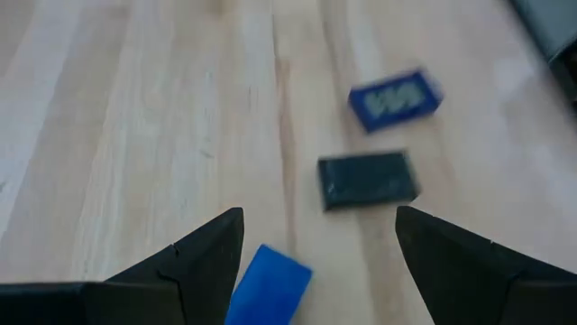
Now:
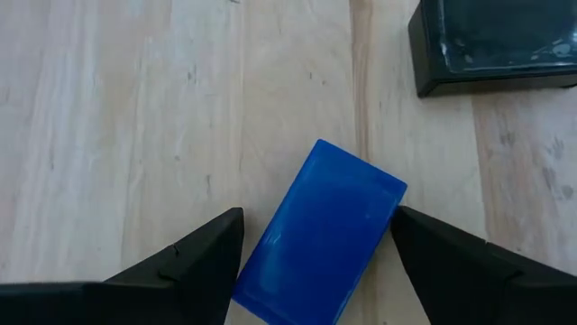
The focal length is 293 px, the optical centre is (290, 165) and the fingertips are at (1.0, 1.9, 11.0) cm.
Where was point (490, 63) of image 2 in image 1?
[356, 196]
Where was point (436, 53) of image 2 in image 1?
[326, 191]
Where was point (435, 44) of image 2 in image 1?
[327, 185]
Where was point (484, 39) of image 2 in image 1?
[352, 183]
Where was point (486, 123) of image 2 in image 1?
[366, 226]
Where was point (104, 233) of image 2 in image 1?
out of view
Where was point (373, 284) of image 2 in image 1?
out of view
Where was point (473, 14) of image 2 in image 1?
[344, 171]
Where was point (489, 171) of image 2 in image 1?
[370, 257]
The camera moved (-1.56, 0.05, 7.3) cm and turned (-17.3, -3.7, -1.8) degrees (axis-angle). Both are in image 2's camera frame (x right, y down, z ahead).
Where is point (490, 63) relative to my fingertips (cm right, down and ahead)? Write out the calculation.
Same point in image 1: (356, 196)
Lens distortion: small
With the camera's turn undone = (356, 196) rotated by (17.3, 3.7, 1.8) degrees = (378, 109)
Parallax in x = 378 - 490 = -112 px
Pixels from centre = 378 - 290 = 88 px
Depth = (focal length * move right - pixels from centre * move ahead) / parallax = (293 * (-1.56) - 88 * 7.3) / (-112) = (-457.08 - 642.4) / (-112) = -1099.48 / (-112) = 9.8 cm
Right of the camera = (x - centre x) * depth / focal length = (490 - 290) * 9.8 / 293 = 6.7 cm
Down from the camera = (y - centre y) * depth / focal length = (63 - 165) * 9.8 / 293 = -3.4 cm
Offset = (right, down, depth) - fingertips = (6.7, -3.4, 9.8) - (1.0, 1.9, 11.0) = (5.7, -5.3, -1.2) cm
Between the fingers? no
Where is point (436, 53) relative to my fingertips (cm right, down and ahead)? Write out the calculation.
Same point in image 1: (326, 191)
Lens distortion: small
With the camera's turn undone = (326, 191) rotated by (17.3, 3.7, 1.8) degrees = (347, 103)
Parallax in x = 347 - 436 = -89 px
Pixels from centre = 347 - 290 = 57 px
Depth = (focal length * move right - pixels from centre * move ahead) / parallax = (293 * (-1.56) - 57 * 7.3) / (-89) = (-457.08 - 416.1) / (-89) = -873.18 / (-89) = 9.8 cm
Right of the camera = (x - centre x) * depth / focal length = (436 - 290) * 9.8 / 293 = 4.9 cm
Down from the camera = (y - centre y) * depth / focal length = (53 - 165) * 9.8 / 293 = -3.7 cm
Offset = (right, down, depth) - fingertips = (4.9, -3.7, 9.8) - (1.0, 1.9, 11.0) = (3.9, -5.6, -1.2) cm
Between the fingers? no
